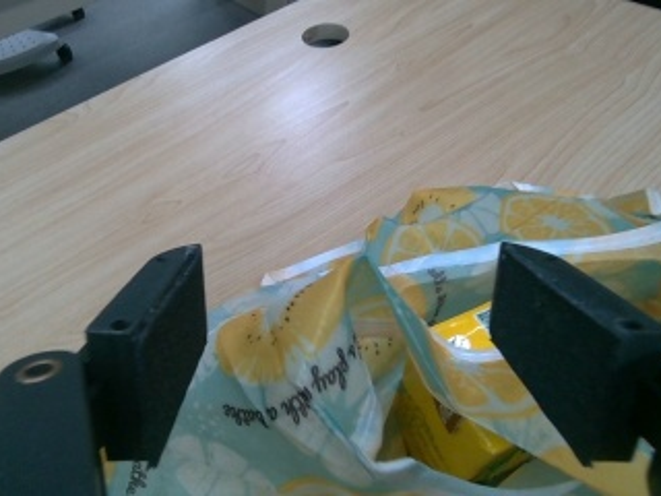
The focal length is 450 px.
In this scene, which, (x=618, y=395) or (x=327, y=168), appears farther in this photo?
(x=327, y=168)

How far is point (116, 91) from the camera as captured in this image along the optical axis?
427 millimetres

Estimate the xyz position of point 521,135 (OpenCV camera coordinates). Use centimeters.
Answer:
(14.8, -8.8, 35.8)

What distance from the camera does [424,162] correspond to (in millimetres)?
345

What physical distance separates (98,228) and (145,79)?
193mm

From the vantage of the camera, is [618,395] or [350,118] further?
[350,118]

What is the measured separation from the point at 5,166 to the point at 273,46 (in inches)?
10.88

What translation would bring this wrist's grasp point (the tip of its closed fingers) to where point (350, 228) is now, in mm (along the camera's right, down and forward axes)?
(11, -21, 196)

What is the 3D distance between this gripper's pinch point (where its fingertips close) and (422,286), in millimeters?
74

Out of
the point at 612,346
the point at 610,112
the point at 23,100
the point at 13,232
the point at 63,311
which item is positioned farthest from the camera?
the point at 23,100

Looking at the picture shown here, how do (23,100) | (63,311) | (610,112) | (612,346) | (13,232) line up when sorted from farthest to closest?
(23,100) > (610,112) > (13,232) > (63,311) > (612,346)

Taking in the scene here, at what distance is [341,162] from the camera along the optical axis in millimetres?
349

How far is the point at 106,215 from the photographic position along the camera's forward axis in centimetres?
32.7

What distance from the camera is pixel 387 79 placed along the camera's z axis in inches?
16.21

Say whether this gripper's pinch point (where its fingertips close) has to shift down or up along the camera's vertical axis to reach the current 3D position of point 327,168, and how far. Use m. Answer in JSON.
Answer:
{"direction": "up", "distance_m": 0.069}

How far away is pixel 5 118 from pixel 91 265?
1446mm

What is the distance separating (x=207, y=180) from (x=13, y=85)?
1595 mm

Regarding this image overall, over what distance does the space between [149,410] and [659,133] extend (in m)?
0.410

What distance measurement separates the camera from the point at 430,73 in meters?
0.413

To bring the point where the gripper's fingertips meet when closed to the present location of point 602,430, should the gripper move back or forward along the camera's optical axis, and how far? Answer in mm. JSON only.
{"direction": "back", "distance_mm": 44}

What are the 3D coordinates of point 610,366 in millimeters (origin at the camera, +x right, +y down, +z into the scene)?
(40, 17, 67)

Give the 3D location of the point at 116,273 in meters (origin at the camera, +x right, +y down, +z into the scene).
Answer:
(-0.145, 0.017, 0.294)

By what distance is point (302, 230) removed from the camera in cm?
31.0

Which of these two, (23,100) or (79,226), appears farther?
(23,100)

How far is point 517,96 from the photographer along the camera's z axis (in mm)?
387

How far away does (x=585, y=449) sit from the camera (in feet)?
0.236

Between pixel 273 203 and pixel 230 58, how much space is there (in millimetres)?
210
